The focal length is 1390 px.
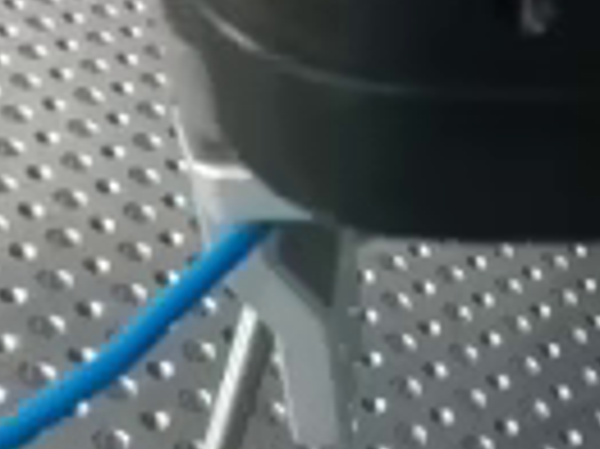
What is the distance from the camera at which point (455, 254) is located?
1.513 ft

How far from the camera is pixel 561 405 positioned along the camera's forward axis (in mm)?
410

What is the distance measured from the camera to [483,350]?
0.422m

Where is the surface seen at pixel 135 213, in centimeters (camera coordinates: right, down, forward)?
(-5.0, -0.3, 43.9)

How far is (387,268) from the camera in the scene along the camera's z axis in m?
0.449

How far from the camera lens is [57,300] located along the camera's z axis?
394 millimetres

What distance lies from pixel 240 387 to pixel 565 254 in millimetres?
218

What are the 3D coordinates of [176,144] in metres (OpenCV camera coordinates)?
(-0.040, -0.026, 0.473)

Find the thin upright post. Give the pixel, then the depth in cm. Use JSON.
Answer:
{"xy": [222, 446], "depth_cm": 29.9}

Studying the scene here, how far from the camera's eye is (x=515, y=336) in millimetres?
432

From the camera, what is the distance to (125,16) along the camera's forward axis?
0.532m

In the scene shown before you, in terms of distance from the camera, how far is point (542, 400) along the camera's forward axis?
1.343ft
